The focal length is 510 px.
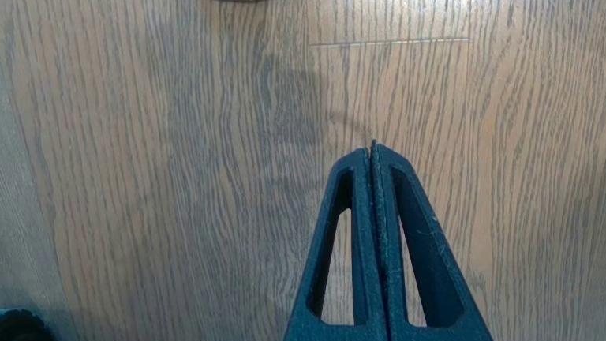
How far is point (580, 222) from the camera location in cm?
45.4

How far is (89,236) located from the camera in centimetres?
47.8

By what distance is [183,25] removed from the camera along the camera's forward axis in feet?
1.344

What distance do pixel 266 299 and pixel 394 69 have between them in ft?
0.811

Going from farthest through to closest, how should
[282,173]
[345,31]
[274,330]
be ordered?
[274,330]
[282,173]
[345,31]

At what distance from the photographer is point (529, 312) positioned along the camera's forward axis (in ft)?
1.599

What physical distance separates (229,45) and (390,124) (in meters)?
0.147

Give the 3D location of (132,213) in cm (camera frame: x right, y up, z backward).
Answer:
(-15.5, -3.8, -46.7)

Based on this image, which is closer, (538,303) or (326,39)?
(326,39)

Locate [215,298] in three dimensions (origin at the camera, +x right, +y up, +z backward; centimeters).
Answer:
(-8.5, -12.3, -49.4)

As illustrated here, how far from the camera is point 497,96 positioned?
0.419 meters

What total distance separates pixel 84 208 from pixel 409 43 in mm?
320

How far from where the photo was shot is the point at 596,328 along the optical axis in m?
0.491

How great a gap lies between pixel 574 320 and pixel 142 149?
0.443m

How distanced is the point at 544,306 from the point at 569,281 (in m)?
0.035

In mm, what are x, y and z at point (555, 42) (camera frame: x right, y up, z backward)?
(204, 104, -403)

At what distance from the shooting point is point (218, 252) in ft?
1.564

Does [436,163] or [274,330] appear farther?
[274,330]

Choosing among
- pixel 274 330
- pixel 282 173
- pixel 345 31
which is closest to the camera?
pixel 345 31

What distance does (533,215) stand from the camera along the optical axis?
0.454m

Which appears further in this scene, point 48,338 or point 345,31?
point 48,338

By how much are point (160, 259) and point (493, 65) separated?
34.3cm

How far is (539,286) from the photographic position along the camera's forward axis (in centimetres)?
47.8
